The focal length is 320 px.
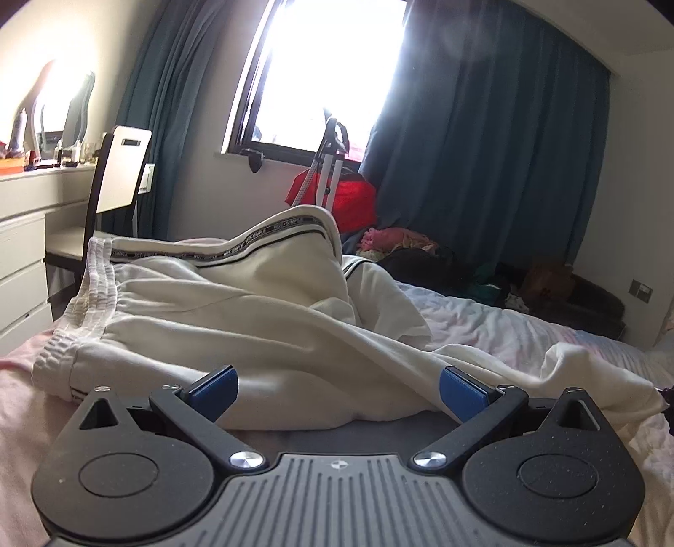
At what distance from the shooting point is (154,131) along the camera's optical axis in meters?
1.483

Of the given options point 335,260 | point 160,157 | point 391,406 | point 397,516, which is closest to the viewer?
point 397,516

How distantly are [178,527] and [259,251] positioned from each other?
404 mm

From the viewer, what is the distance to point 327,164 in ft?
3.723

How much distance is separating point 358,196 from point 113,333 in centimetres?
124.4

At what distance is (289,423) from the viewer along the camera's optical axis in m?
0.247

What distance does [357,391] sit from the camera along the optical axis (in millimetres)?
288

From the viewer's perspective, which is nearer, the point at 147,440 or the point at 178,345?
the point at 147,440

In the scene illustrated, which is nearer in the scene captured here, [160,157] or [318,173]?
[318,173]

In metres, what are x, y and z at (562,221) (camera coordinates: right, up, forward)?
(1.466, 0.479, 1.634)

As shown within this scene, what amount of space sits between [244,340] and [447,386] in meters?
0.211

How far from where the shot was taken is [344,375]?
292 millimetres

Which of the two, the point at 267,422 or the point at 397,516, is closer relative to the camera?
the point at 397,516

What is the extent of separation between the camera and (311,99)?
1.667 meters

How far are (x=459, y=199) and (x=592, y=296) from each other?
99.7 cm

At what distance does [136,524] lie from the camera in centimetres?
3.4

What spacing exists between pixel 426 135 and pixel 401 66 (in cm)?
46.8

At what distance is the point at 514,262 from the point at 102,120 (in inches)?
107.56

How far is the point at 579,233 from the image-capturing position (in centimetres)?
162.8

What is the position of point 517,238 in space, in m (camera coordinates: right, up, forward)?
(1.099, 0.344, 1.691)

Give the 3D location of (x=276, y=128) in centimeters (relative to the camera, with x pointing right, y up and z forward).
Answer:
(-39.6, 103.9, 173.0)

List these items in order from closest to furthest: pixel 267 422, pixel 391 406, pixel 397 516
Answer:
pixel 397 516 < pixel 267 422 < pixel 391 406

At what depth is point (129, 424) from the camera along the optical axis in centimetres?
6.3
